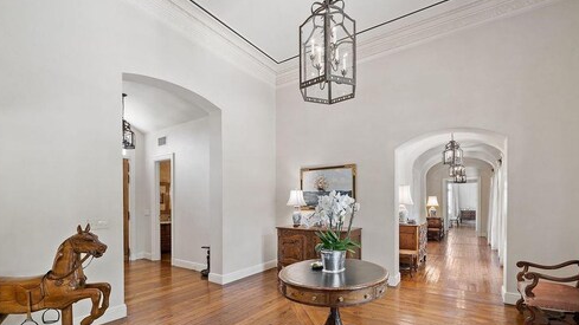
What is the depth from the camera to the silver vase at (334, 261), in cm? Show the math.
Edges: (320, 258), (346, 258)
Actual size across the line of sight ~ 21.2 cm
Size in pixels = 346 - 320 = 26 px
Focal length ~ 290 px
Distance from the camera = focal length * actual size / size in pixels = 290 * 21.2 / 26 = 236.5 cm
